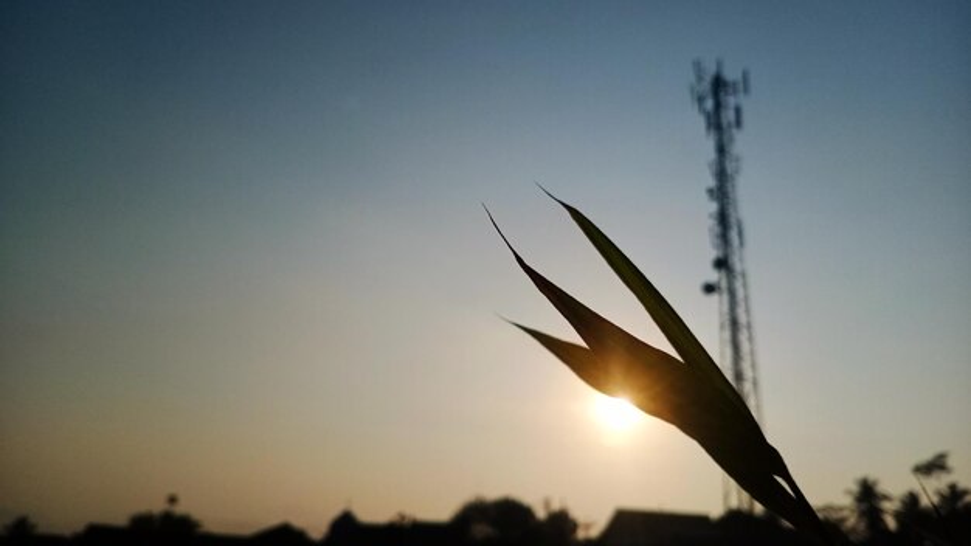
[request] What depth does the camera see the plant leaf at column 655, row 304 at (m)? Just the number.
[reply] 0.218
